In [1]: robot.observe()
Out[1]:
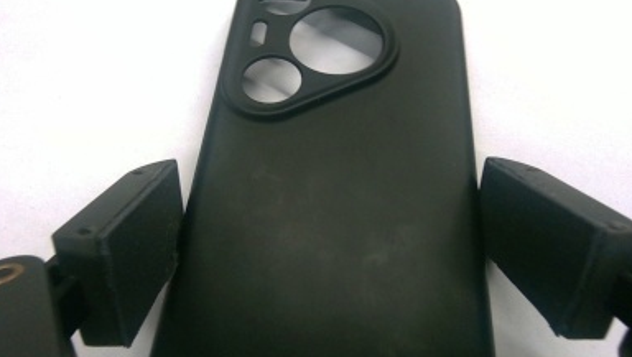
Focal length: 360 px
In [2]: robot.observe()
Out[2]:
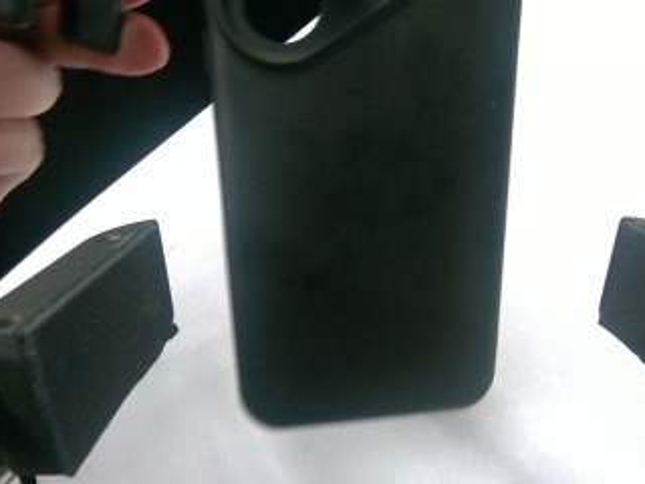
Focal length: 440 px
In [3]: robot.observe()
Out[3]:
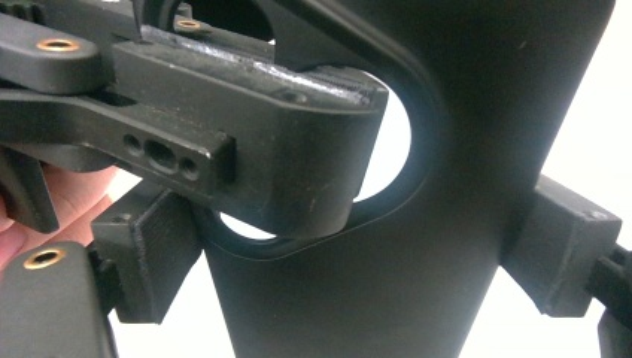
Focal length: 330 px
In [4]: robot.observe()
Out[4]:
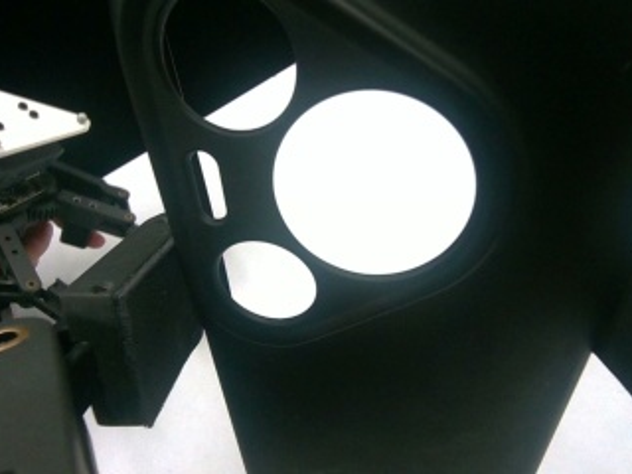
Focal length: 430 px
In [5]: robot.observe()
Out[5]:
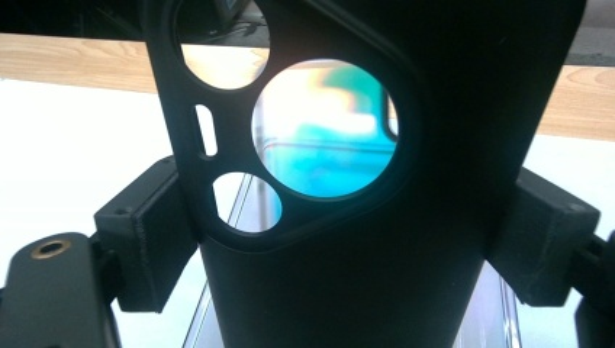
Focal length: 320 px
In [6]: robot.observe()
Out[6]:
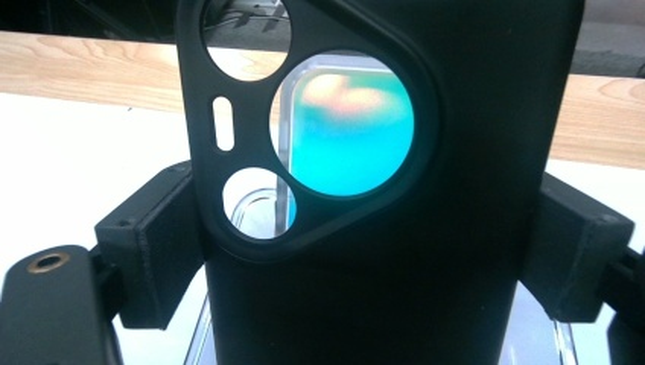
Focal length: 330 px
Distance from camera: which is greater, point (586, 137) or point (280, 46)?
Point (280, 46).
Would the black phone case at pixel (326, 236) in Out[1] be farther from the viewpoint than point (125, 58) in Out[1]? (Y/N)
N
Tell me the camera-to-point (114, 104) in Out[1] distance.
The depth is 114 mm.
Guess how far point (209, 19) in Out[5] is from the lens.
Its depth is about 1408 mm.
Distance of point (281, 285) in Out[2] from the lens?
That's 110 mm.
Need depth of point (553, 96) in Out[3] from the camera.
64 mm or so.
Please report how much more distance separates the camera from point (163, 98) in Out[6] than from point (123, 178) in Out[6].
Depth difference is 70 mm.
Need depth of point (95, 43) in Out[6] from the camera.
Roughly 343 mm.
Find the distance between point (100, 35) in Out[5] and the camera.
Around 1259 mm.
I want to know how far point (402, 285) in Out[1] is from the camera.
76 mm or so.
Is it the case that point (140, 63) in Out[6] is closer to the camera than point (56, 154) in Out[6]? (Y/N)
N
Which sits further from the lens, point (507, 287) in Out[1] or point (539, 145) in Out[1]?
Point (539, 145) in Out[1] is the more distant one.
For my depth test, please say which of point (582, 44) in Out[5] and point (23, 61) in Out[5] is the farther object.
It would be point (582, 44) in Out[5].
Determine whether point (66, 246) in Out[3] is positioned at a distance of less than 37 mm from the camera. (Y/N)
N
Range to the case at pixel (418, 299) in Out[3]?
I'd say 87 mm.
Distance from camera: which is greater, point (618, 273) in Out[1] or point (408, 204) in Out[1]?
Point (408, 204) in Out[1] is deeper.
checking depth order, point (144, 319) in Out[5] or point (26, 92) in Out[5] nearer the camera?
Point (144, 319) in Out[5] is in front.
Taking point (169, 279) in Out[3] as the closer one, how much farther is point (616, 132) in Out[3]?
I'd say 160 mm.
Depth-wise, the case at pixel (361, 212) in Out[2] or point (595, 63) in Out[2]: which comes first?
That's the case at pixel (361, 212) in Out[2].
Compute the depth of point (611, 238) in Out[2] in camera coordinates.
Depth: 182 mm.
